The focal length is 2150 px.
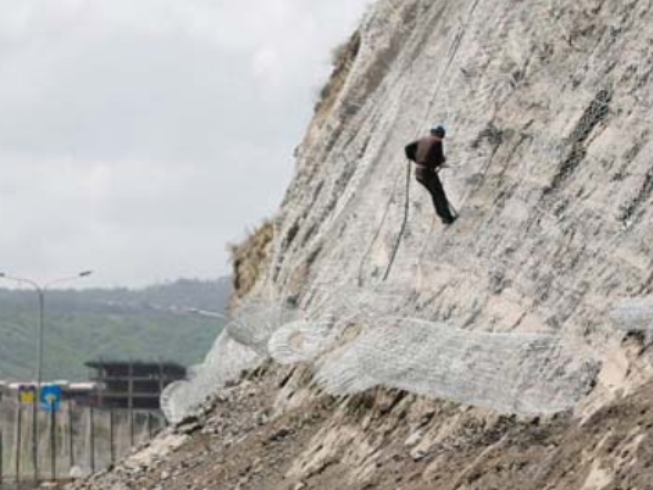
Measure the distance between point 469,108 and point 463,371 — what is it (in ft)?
23.9

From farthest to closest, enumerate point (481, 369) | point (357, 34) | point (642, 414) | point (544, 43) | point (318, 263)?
point (357, 34)
point (318, 263)
point (544, 43)
point (481, 369)
point (642, 414)

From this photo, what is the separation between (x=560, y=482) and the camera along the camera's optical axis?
24.5 metres

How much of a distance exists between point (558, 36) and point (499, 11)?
352 cm

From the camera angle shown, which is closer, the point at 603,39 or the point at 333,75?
the point at 603,39

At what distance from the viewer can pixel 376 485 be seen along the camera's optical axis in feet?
95.0

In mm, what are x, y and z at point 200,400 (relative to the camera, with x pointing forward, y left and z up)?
(41555, 2438, -3004)

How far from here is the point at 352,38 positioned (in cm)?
5207

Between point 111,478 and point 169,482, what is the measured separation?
2967 mm

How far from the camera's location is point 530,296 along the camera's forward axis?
29.4 metres

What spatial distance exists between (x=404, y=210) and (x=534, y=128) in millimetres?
4008

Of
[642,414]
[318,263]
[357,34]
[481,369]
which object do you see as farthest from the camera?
[357,34]

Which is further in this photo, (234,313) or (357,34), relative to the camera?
(357,34)

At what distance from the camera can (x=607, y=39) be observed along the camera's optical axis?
1276 inches

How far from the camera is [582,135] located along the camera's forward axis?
3115cm

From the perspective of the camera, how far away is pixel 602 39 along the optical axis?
32.7 metres

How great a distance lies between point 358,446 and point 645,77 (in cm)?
660

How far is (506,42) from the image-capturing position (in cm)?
3594

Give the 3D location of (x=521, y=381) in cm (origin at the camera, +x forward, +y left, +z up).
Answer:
(2781, -250, -174)

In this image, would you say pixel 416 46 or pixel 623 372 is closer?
pixel 623 372

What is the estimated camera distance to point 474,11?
39.5 meters

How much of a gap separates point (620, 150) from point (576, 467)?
21.7 ft

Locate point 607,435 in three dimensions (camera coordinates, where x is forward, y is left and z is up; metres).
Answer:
(24.55, -3.17, -2.15)
